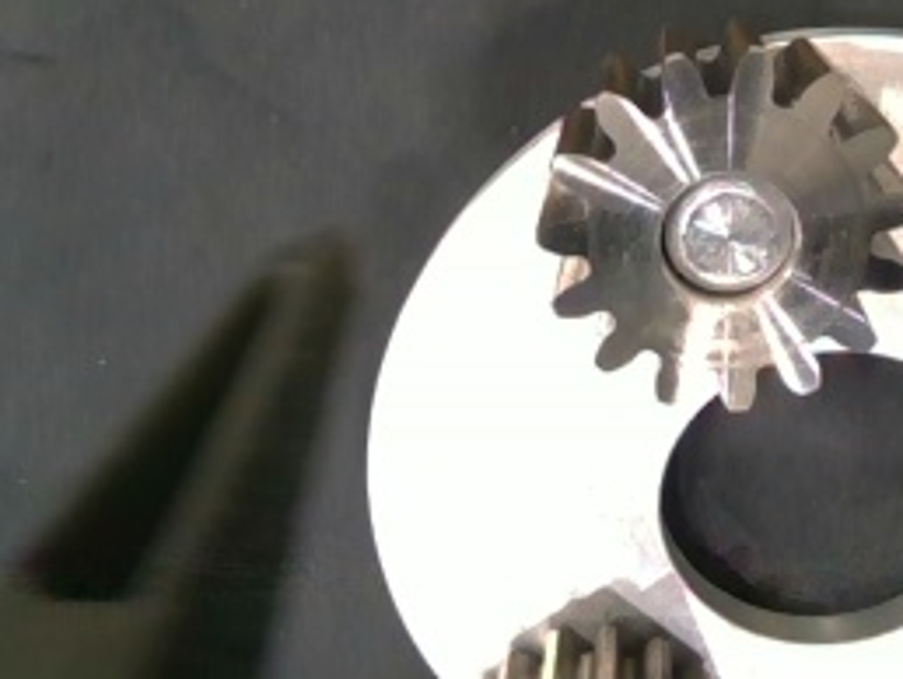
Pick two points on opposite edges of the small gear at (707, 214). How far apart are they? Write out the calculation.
Physical size ≈ 3.8 cm
Edges: (552, 184), (899, 253)
Size in the image = √((899 − 552)² + (253 − 184)²) = 354 px
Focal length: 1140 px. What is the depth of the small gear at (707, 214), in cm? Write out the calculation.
Depth = focal length × physical size ÷ size in the image = 1140 × 3.8 ÷ 354 = 12.2 cm
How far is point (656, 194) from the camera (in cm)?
11.5
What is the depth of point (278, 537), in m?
0.10
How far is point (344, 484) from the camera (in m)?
0.18
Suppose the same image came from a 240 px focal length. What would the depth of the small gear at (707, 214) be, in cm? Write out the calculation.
Depth = focal length × physical size ÷ size in the image = 240 × 3.8 ÷ 354 = 2.6 cm
